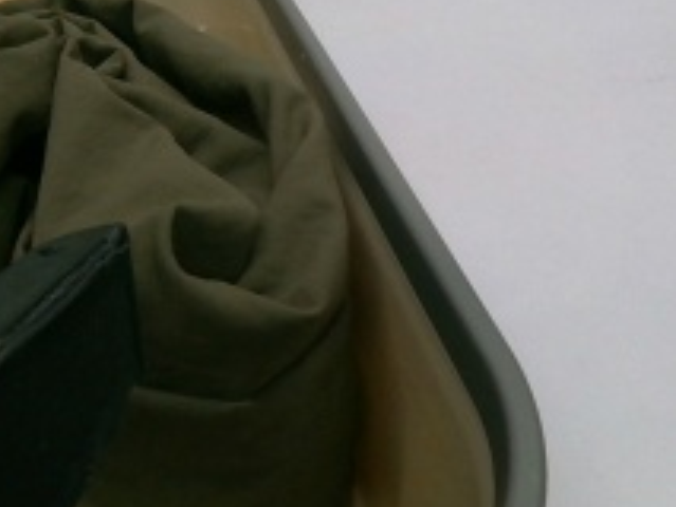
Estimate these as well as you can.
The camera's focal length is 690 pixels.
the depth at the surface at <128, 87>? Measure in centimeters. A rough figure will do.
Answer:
15
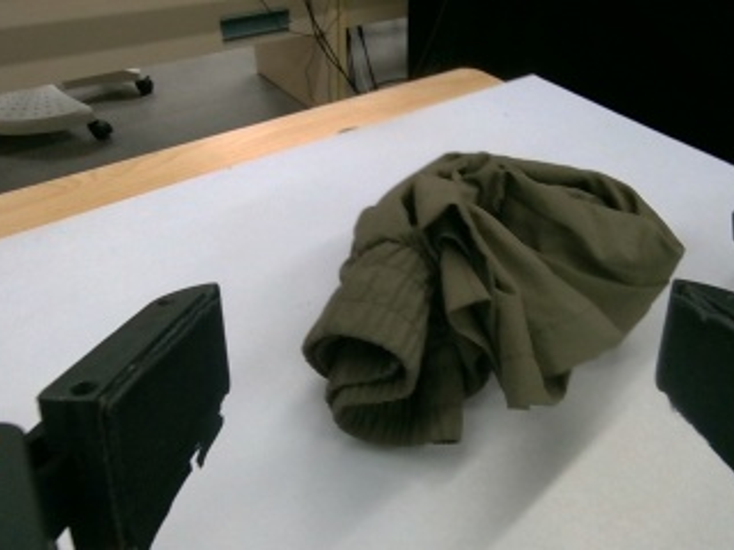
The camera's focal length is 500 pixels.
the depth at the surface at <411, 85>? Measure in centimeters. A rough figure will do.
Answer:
61
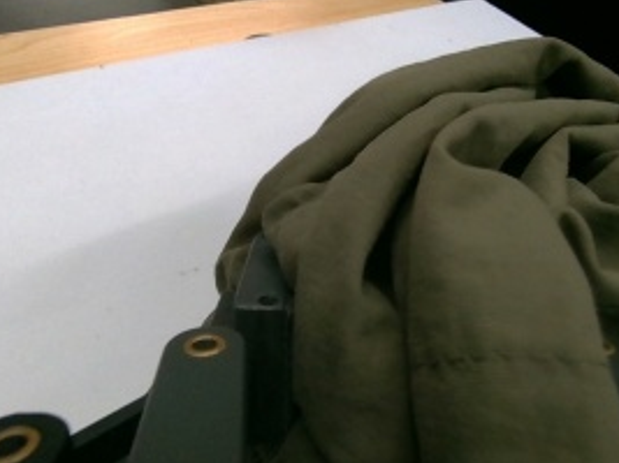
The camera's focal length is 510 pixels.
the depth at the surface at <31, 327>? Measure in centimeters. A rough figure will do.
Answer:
20
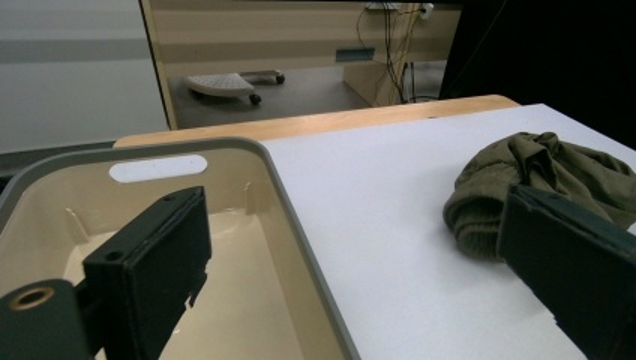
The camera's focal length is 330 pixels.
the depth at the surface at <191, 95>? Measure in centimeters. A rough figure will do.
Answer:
192
